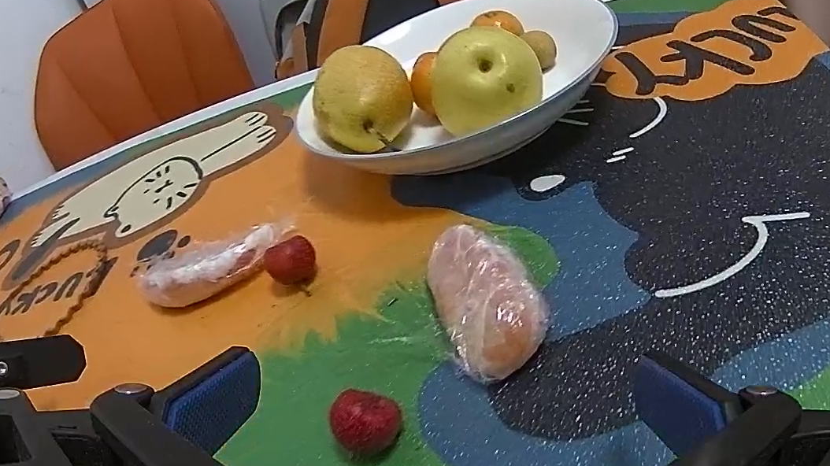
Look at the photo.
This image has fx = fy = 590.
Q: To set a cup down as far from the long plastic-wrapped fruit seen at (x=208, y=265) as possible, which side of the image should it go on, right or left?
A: right
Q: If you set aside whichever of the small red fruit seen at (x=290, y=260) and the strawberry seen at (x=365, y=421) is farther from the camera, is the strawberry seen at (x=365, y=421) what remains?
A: yes
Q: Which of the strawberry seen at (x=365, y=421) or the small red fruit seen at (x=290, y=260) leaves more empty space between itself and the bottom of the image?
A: the small red fruit
